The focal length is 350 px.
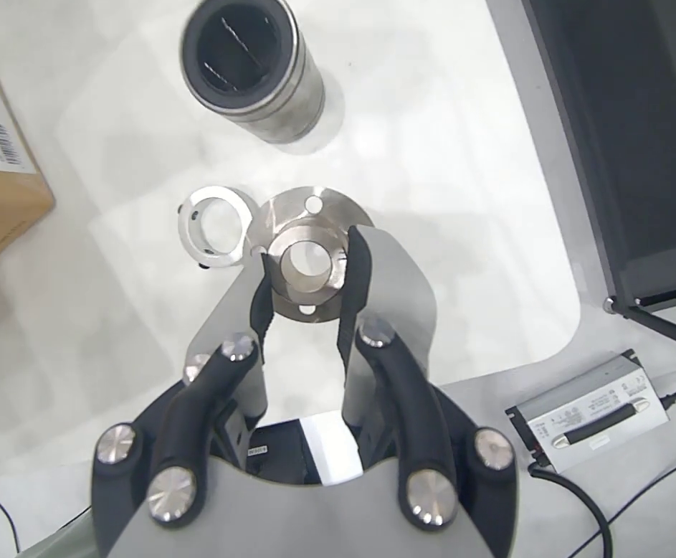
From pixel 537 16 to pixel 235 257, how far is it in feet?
2.672

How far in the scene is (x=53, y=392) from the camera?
0.862 ft

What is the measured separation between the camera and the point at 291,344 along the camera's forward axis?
8.85 inches

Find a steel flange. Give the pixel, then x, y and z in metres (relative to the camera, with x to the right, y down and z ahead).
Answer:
(308, 257), at (-0.012, -0.008, 0.126)

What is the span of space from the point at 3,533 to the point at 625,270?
2.229 m

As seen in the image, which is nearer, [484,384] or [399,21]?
[399,21]

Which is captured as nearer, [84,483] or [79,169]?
[79,169]

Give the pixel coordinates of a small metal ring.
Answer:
(211, 227)

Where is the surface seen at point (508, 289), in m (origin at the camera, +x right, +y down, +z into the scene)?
(0.096, 0.007, 0.199)

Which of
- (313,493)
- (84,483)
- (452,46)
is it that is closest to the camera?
(313,493)

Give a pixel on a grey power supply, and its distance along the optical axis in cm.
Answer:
[589,411], 72.1 cm

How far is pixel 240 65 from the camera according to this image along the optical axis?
0.165 metres

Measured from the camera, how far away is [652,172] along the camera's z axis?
25.60 inches

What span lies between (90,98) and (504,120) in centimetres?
26.4

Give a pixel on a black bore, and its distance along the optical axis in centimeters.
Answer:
(251, 72), 17.7 centimeters

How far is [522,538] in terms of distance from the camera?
0.863m

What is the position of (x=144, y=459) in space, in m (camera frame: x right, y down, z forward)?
(-0.041, 0.038, 0.069)

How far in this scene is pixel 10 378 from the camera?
0.878ft

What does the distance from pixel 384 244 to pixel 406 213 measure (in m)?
0.095

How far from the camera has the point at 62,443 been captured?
0.271m

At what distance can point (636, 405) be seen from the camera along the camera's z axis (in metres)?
0.706
